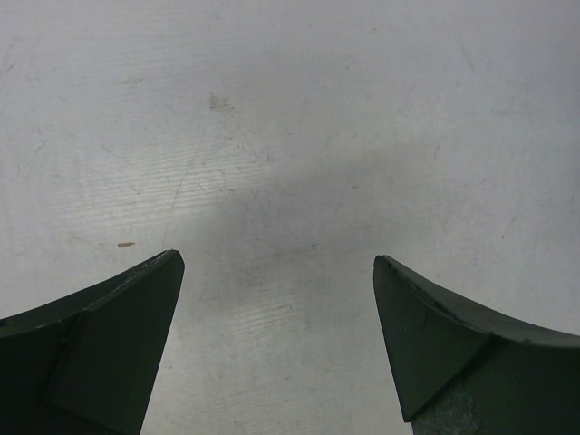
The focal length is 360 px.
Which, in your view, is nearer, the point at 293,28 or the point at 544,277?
the point at 293,28

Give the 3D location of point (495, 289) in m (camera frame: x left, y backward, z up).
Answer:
(-0.187, -0.315, -0.059)

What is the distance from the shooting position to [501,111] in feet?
1.005

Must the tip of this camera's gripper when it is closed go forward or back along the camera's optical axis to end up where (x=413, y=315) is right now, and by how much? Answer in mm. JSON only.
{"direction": "back", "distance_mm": 48}

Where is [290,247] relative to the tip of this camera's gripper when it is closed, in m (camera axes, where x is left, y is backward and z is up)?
(-0.007, -0.137, -0.002)

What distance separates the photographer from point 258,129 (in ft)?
0.913

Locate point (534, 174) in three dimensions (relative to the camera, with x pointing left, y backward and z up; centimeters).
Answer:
(-22.2, -31.4, 4.4)

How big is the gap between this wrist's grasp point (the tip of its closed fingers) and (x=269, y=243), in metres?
0.135

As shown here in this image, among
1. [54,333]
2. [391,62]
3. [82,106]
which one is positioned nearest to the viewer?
[54,333]

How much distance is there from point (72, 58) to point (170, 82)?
0.233 feet

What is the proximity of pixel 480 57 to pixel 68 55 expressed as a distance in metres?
0.330

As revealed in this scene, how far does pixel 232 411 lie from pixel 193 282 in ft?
0.367

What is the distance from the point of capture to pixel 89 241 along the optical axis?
0.265m

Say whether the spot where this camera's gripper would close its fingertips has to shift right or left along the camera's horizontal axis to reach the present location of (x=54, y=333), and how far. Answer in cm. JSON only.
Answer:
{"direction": "left", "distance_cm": 4.2}

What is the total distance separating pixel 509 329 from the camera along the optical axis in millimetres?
73

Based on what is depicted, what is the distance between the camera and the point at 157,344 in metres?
0.124

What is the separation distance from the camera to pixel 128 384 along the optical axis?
10.3cm

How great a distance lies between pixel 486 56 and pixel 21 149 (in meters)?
0.379

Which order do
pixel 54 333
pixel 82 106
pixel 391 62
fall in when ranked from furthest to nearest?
pixel 391 62 → pixel 82 106 → pixel 54 333

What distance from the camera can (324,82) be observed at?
284 mm

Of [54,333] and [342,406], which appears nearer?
[54,333]

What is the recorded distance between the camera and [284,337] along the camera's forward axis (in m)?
0.289

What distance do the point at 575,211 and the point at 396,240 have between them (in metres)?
0.178

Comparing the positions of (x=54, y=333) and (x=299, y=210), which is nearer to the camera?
(x=54, y=333)

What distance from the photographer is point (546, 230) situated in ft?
1.047

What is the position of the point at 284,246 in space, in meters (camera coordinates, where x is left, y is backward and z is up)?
(0.003, -0.286, -0.019)

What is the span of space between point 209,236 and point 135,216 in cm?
5.8
